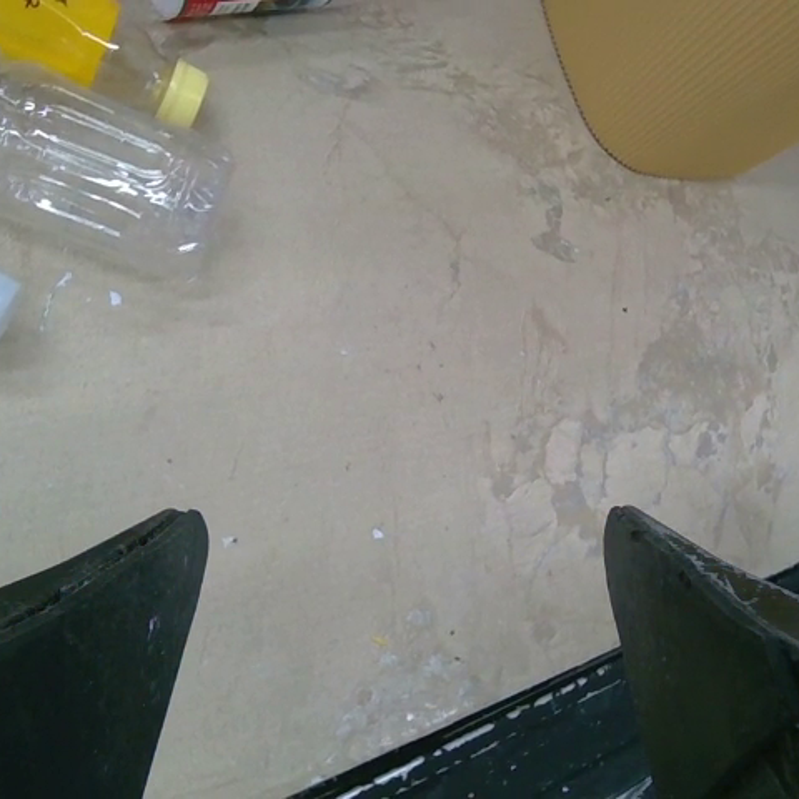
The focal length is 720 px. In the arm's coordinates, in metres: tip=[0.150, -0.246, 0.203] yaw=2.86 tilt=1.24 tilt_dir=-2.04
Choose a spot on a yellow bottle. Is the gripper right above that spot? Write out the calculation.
Yellow bottle: pixel (87, 40)
Spot straight below the gripper: (202, 599)
Offset right in the picture ≈ -0.086 m
Offset up in the picture ≈ 0.224 m
Picture right, in the arm's axes = (cos(yaw), sin(yaw)) = (cos(2.86), sin(2.86)) = (-0.961, 0.278)
Picture up, in the arm's axes = (-sin(yaw), cos(yaw)) = (-0.278, -0.961)
Move = offset right · picture right + offset up · picture up = -0.086 · (-0.961, 0.278) + 0.224 · (-0.278, -0.961) = (0.020, -0.239) m
Goal = tip + move = (0.150, -0.246) + (0.020, -0.239) = (0.170, -0.485) m
Length of the move = √(0.020² + (-0.239)²) = 0.240 m
Lined up (within 0.02 m)? 0.240 ≥ 0.02, so no
